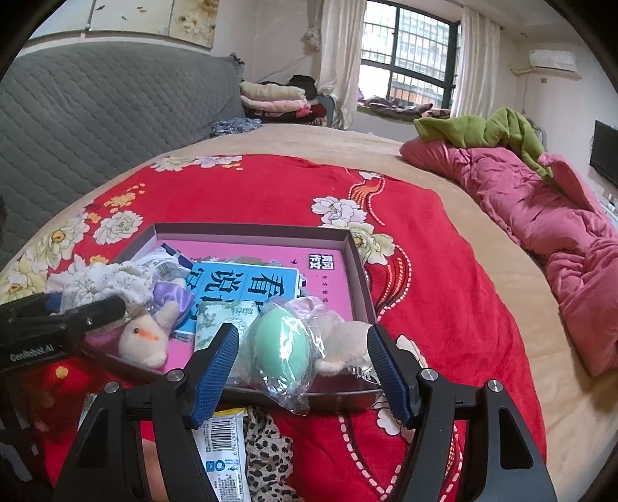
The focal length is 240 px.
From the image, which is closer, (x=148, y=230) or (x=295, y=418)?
(x=295, y=418)

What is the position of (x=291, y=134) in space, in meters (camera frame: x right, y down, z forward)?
(-0.074, -0.691, 1.127)

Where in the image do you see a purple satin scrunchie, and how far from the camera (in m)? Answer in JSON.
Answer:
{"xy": [172, 293], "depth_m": 0.200}

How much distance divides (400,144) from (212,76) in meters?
1.261

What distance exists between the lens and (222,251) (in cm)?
31.0

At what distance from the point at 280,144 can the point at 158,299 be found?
87.9 centimetres

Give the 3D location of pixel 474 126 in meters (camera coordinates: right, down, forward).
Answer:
(0.694, -0.566, 0.670)

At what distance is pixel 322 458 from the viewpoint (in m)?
0.131

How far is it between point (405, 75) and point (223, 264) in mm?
3728

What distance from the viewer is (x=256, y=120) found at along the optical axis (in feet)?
4.475

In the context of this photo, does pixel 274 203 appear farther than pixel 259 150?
No

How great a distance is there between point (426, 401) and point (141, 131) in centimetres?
104.1

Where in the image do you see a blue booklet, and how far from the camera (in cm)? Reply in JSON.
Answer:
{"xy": [247, 281], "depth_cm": 26.6}

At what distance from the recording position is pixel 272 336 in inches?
5.42

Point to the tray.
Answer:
(357,247)

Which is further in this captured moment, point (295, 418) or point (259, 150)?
point (259, 150)

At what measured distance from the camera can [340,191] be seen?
491 millimetres

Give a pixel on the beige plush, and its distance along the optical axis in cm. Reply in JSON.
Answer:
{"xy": [347, 343], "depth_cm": 15.4}

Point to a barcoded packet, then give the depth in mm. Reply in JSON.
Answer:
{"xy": [219, 452], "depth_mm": 108}

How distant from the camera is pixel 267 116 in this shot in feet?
5.097

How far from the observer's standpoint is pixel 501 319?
23.2 cm

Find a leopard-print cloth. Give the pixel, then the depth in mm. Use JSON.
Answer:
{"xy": [270, 455], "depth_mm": 113}

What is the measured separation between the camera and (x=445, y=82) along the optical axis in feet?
7.283
